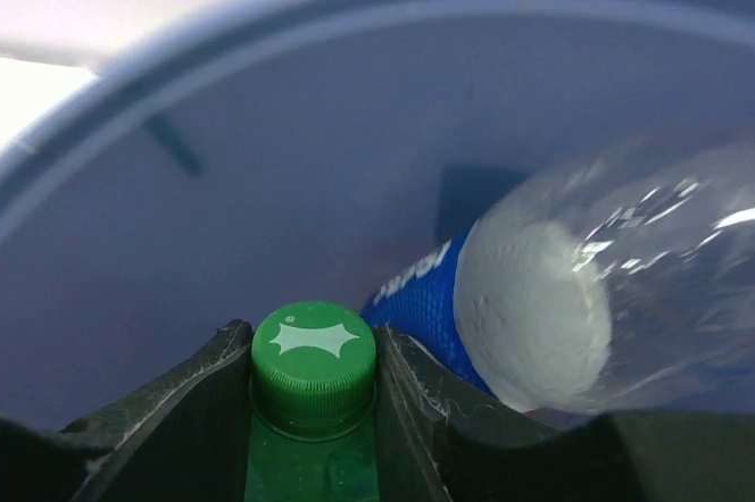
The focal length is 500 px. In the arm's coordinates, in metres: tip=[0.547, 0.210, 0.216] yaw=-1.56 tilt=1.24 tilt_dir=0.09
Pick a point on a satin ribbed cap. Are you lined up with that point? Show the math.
Satin ribbed cap: at (313, 366)
Where the gripper would land if lowered vertically: (312, 332)
Gap right in the image ≈ 0.009 m
Gap up in the image ≈ -0.016 m
Image right, in the arm's axes = (cos(yaw), sin(yaw)) = (cos(-1.56), sin(-1.56)) = (0.011, -1.000)
Image up, in the arm's axes = (-sin(yaw), cos(yaw)) = (1.000, 0.011)
Move = gap right · image right + gap up · image up = 0.009 · (0.011, -1.000) + (-0.016) · (1.000, 0.011) = (-0.016, -0.009) m
New position = tip + move = (0.547, 0.210) + (-0.016, -0.009) = (0.531, 0.201) m
Length of the move = √((-0.016)² + (-0.009)²) = 0.018 m
Lined up (within 0.02 m)? 0.018 < 0.02, so yes
